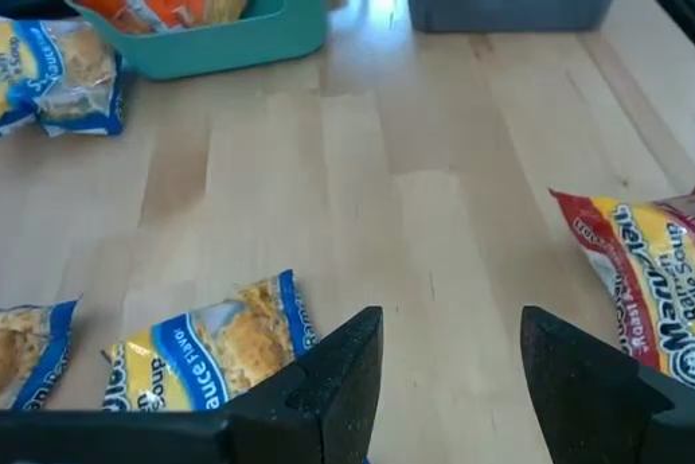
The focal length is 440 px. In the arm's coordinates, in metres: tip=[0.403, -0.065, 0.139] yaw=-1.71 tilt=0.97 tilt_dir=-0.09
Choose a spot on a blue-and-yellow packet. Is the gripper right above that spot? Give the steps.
Blue-and-yellow packet: at (206, 357)
Going straight down, the gripper lands at: (449, 442)
Gap right in the image ~ -0.124 m
Gap up in the image ~ 0.036 m
Image right, in the arm's axes = (cos(yaw), sin(yaw)) = (cos(-1.71), sin(-1.71)) = (-0.139, -0.990)
Image up, in the arm's axes = (-sin(yaw), cos(yaw)) = (0.990, -0.139)
Move = gap right * image right + gap up * image up = -0.124 * (-0.139, -0.990) + 0.036 * (0.990, -0.139) = (0.053, 0.118) m
New position = tip + move = (0.403, -0.065) + (0.053, 0.118) = (0.456, 0.053) m
Length of the move = sqrt(0.053**2 + 0.118**2) = 0.129 m
Lined up (within 0.02 m)? 0.129 >= 0.02, so no
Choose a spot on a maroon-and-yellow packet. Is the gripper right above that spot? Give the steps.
Maroon-and-yellow packet: at (682, 303)
Going straight down, the gripper lands at: (449, 442)
Gap right in the image ~ 0.116 m
Gap up in the image ~ 0.052 m
Image right, in the arm's axes = (cos(yaw), sin(yaw)) = (cos(-1.71), sin(-1.71)) = (-0.139, -0.990)
Image up, in the arm's axes = (-sin(yaw), cos(yaw)) = (0.990, -0.139)
Move = gap right * image right + gap up * image up = 0.116 * (-0.139, -0.990) + 0.052 * (0.990, -0.139) = (0.035, -0.122) m
New position = tip + move = (0.403, -0.065) + (0.035, -0.122) = (0.438, -0.187) m
Length of the move = sqrt(0.035**2 + (-0.122)**2) = 0.127 m
Lined up (within 0.02 m)? 0.127 >= 0.02, so no
